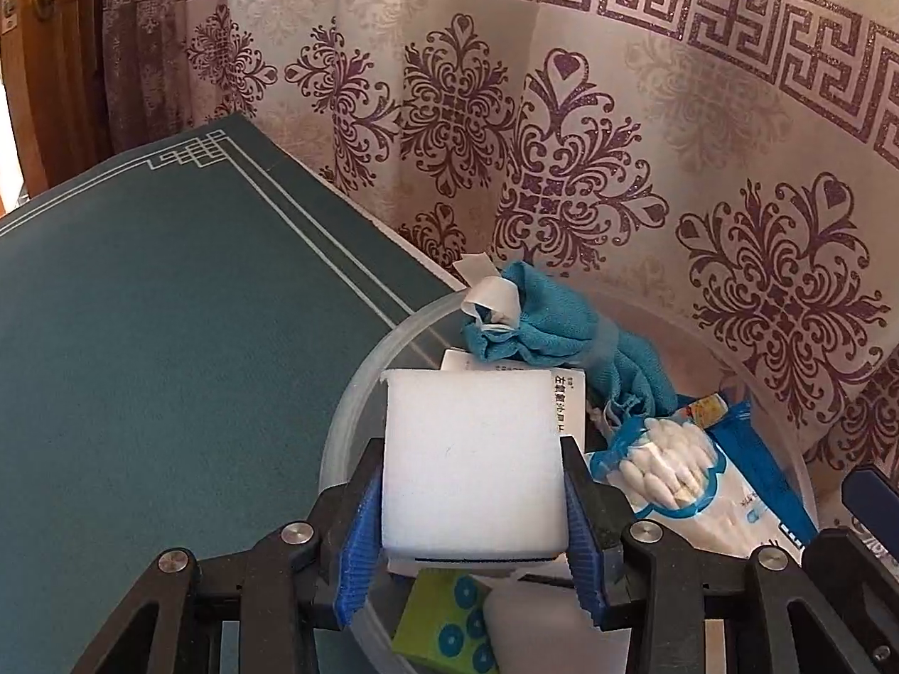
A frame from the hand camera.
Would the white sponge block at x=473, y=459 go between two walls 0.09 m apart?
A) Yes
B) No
A

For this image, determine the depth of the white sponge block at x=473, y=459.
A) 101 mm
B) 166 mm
A

